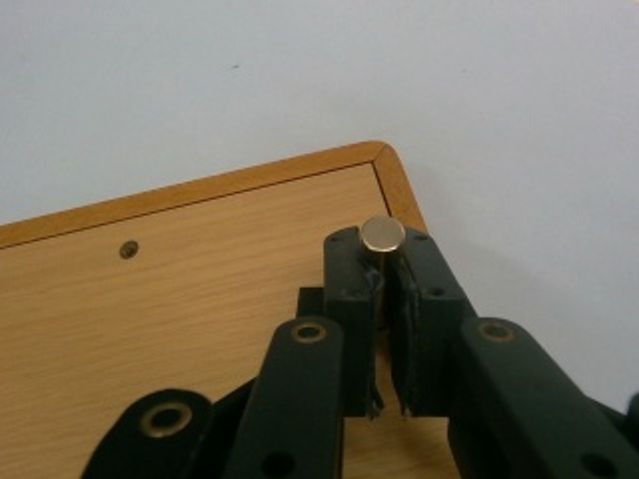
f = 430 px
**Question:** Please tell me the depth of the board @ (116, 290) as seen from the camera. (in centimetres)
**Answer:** 11.8 centimetres

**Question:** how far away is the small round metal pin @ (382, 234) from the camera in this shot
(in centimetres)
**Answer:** 9.2 centimetres

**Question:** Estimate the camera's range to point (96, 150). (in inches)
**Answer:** 7.4 inches

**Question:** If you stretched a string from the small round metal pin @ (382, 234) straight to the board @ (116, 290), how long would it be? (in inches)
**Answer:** 2.9 inches

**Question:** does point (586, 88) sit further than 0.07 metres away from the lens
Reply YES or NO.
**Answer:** YES

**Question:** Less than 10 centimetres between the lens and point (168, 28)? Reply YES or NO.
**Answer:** NO

